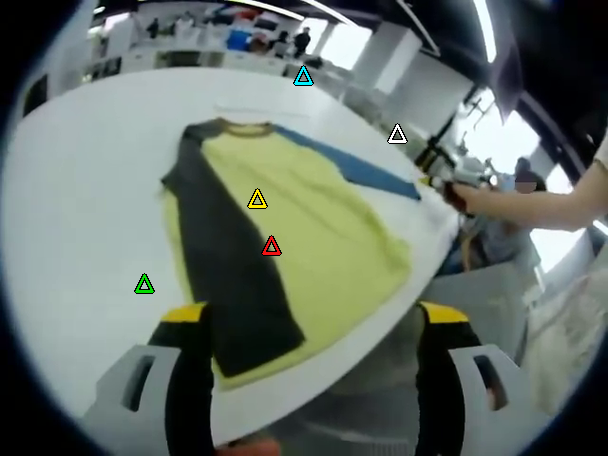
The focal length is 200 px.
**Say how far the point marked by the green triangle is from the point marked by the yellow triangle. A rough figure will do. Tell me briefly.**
That's roughly 19 cm.

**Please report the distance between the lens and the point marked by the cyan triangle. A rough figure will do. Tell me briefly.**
199 cm or so.

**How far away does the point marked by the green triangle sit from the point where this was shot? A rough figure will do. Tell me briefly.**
It's 14 cm away.

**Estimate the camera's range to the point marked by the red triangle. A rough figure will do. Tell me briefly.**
Estimated at 24 cm.

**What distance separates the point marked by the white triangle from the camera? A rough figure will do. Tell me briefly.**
461 cm, roughly.

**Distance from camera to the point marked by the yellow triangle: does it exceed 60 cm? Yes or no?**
no

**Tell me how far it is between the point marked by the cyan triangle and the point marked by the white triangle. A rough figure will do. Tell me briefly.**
Somewhere around 355 cm.

